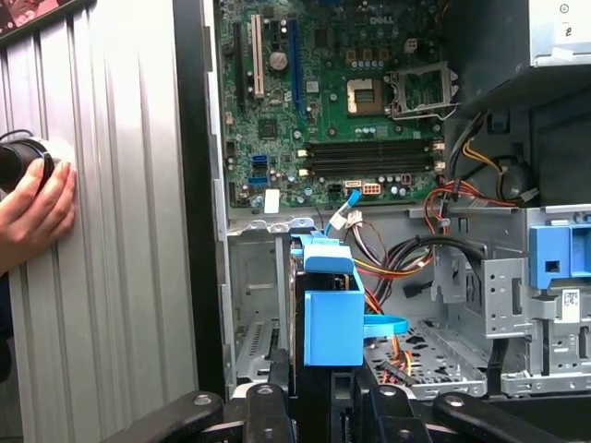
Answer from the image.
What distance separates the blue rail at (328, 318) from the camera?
12.1 cm

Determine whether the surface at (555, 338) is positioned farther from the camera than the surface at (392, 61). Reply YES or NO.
NO

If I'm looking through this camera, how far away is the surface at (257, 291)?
43.2 cm

